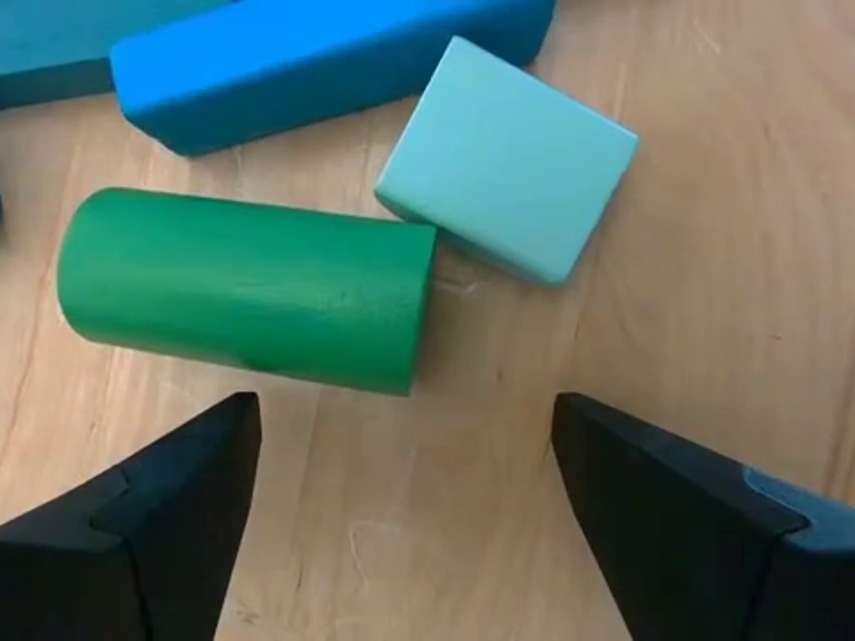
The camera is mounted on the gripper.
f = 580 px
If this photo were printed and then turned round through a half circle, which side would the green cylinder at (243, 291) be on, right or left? right
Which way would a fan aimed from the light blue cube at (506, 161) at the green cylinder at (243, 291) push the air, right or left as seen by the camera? left
